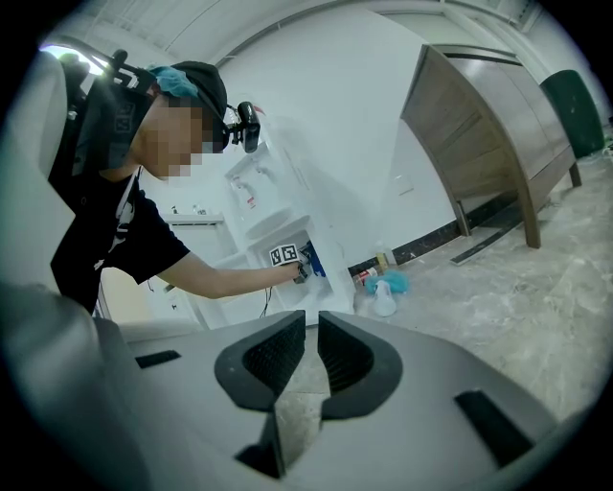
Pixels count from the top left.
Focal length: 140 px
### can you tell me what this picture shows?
a person in a black t-shirt and cap reaches into an open white compartment in a white room, with a wooden piece of furniture off to the right and gripper jaws in the foreground.

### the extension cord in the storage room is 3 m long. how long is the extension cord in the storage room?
3 m

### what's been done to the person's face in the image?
it's been pixelated

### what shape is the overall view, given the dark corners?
roughly round, like a fisheye

### 0.3 m: is the spot near (x=277, y=216) farther than that from the camera?
Yes

### Which is the more distant of the spot at (x=268, y=256) and the spot at (x=366, y=249)?
The spot at (x=366, y=249)

### Camera-to-spot at (x=382, y=259) range? I need it in metres.
0.625 m

### Not the pixel distance, the real one: how far is the spot near (x=277, y=216) from the spot at (x=434, y=305)? I need it in metres.
0.550 m

